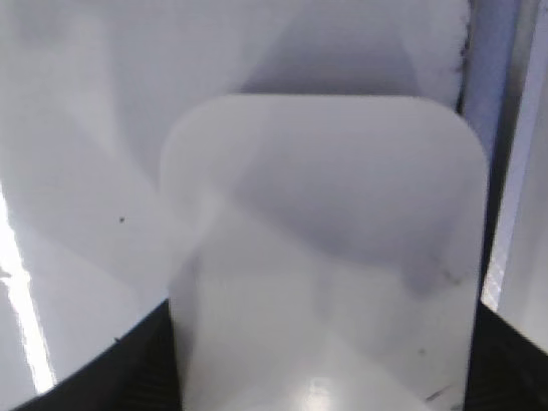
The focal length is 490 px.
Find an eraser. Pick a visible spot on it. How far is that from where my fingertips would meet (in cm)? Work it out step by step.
Where the fingertips would meet: at (318, 325), depth ≈ 12.1 cm
Eraser: at (321, 282), depth ≈ 9.4 cm
Forward = object depth - fingertip depth = 9.4 - 12.1 = -2.7 cm
Right of the fingertips ≈ 0.1 cm
Down from the fingertips ≈ -1.4 cm
Total distance = √(forward² + right² + down²) = √((-2.7)² + 0.1² + (-1.4)²) = 3.0 cm
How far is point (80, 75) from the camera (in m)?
0.110
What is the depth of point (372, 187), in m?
0.090
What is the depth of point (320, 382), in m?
0.099
